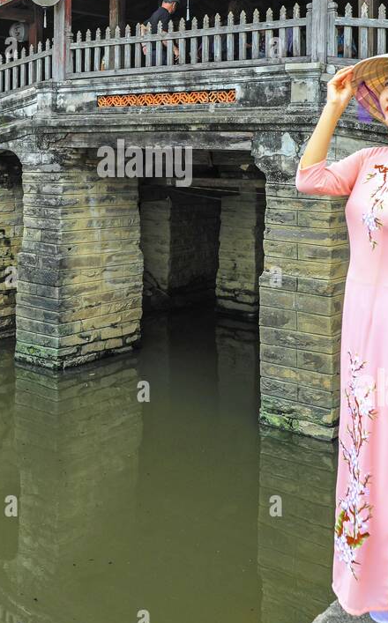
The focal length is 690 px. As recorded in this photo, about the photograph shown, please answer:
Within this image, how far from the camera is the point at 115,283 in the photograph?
31.8ft

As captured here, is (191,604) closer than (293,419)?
Yes

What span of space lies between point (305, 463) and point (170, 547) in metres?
1.79

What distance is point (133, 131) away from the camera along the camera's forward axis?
7978 millimetres

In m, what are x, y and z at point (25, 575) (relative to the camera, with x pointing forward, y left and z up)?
(5.48, 1.28, -1.96)

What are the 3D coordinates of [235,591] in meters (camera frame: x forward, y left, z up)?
(5.29, -0.28, -1.95)

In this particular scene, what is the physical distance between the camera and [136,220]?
981cm

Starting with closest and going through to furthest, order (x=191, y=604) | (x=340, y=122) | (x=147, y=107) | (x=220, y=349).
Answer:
(x=191, y=604), (x=340, y=122), (x=147, y=107), (x=220, y=349)

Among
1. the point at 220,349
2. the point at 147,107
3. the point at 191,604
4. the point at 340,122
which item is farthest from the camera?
the point at 220,349

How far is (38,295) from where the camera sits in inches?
360

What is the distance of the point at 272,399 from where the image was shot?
7.46m

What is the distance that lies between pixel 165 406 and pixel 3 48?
9.33 meters

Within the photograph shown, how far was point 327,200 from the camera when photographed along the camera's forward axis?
6745 millimetres

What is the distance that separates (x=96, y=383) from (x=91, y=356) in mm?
704

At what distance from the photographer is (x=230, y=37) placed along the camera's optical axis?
7220mm

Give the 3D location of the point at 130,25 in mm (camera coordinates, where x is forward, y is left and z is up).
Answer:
(11870, 1124, 5177)

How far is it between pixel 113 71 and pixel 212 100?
5.22 feet

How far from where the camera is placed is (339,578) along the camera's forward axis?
8.91ft

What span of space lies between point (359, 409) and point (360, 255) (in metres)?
0.54

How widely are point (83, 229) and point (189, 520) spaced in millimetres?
4300

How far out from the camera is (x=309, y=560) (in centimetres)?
566

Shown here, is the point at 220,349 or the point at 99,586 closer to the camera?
the point at 99,586

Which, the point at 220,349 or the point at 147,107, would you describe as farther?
the point at 220,349
